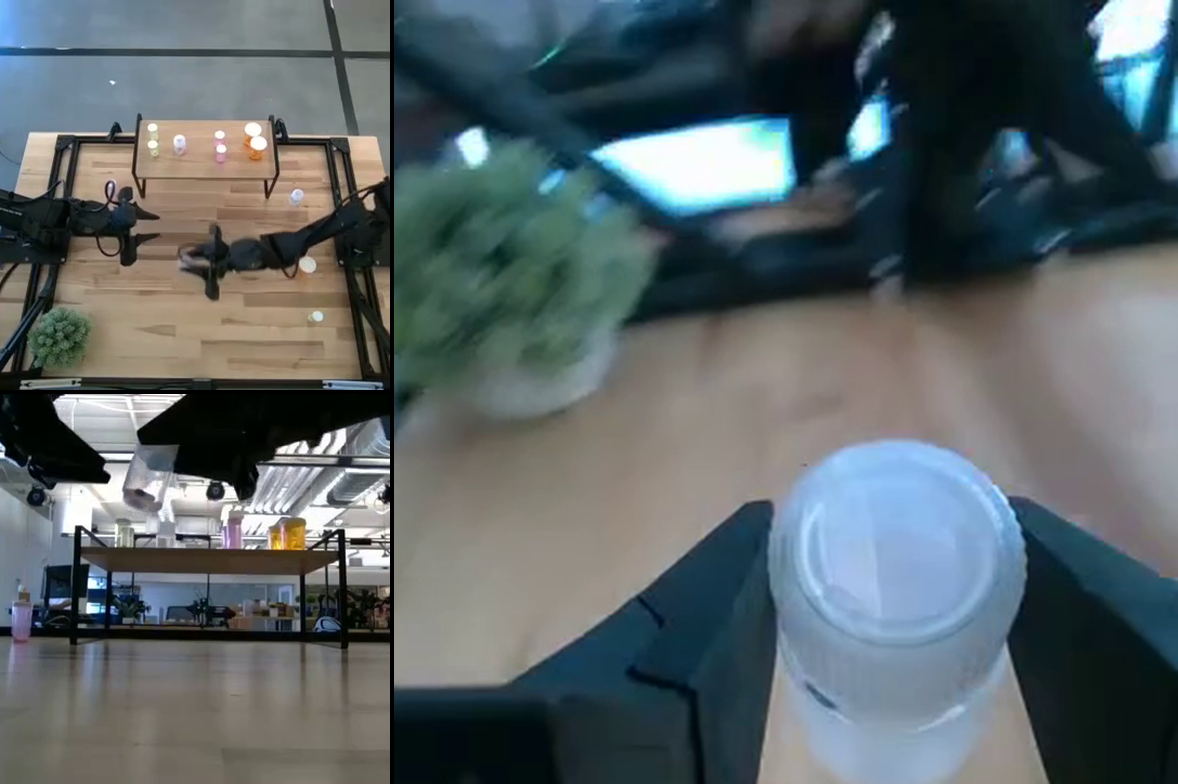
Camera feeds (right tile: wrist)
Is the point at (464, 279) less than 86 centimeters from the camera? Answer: Yes
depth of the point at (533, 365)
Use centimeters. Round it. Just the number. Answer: 38
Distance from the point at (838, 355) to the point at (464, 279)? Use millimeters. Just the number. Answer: 207
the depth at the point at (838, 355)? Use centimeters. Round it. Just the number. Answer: 45
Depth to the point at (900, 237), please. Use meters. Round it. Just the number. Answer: 0.49
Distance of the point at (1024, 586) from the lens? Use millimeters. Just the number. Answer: 86
